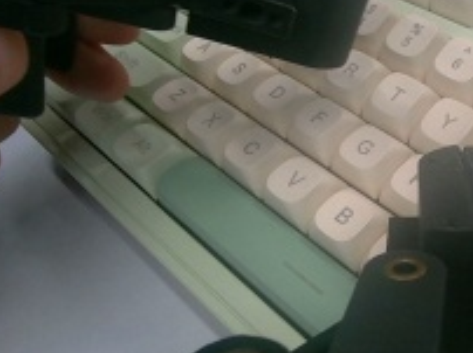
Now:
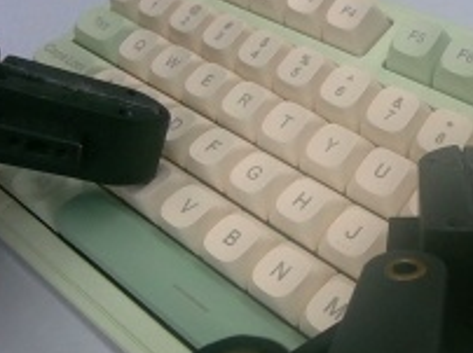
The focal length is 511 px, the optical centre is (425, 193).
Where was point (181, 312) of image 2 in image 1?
[293, 292]
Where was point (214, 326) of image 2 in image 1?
[325, 309]
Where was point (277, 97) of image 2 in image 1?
[385, 67]
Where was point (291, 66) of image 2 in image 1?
[401, 35]
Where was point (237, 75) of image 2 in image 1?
hidden
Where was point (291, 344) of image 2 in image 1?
hidden
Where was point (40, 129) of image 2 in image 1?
moved
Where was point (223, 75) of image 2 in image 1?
hidden
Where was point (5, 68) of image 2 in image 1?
moved
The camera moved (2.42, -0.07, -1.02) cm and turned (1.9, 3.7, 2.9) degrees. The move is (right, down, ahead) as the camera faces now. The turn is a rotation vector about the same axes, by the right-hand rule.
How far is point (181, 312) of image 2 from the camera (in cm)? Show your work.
In image 1: (293, 292)
Lens distortion: small
Without the rotation = (293, 292) rotated by (-1.9, -3.7, -2.9) degrees = (262, 319)
Disparity in x = 262 - 181 = 81 px
Pixels from centre = 262 - 425 = -163 px
Depth = (focal length * move right - pixels from centre * move ahead) / disparity = (511 * 2.42 - (-163) * (-1.02)) / 81 = (1236.62 - 166.26) / 81 = 1070.36 / 81 = 13.2 cm
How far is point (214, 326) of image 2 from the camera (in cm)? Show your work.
In image 1: (325, 309)
Lens distortion: small
Without the rotation = (325, 309) rotated by (-1.9, -3.7, -2.9) degrees = (296, 335)
Disparity in x = 296 - 214 = 82 px
Pixels from centre = 296 - 425 = -129 px
Depth = (focal length * move right - pixels from centre * move ahead) / disparity = (511 * 2.42 - (-129) * (-1.02)) / 82 = (1236.62 - 131.58) / 82 = 1105.04 / 82 = 13.5 cm
